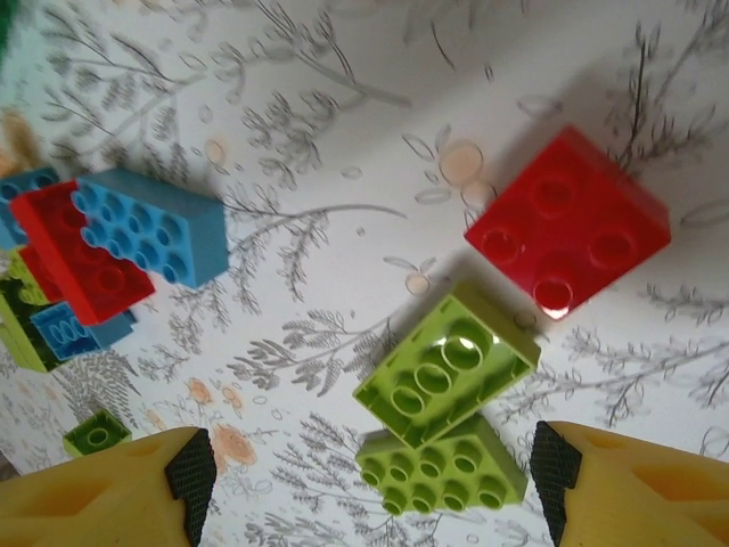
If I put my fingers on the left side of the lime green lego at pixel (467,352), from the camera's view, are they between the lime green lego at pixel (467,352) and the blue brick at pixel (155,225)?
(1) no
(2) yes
(2) yes
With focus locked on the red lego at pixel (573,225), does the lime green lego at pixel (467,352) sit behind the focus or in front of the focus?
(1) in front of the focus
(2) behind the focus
(2) behind the focus
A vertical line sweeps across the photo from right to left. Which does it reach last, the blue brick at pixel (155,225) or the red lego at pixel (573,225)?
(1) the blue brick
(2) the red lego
(1) the blue brick
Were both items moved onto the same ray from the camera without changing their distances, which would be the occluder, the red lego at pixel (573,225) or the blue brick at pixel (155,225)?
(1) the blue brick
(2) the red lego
(2) the red lego
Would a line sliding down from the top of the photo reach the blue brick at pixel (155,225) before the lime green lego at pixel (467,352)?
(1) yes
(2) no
(1) yes
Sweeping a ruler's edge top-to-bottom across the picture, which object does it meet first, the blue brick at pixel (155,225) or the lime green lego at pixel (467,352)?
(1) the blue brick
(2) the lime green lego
(1) the blue brick
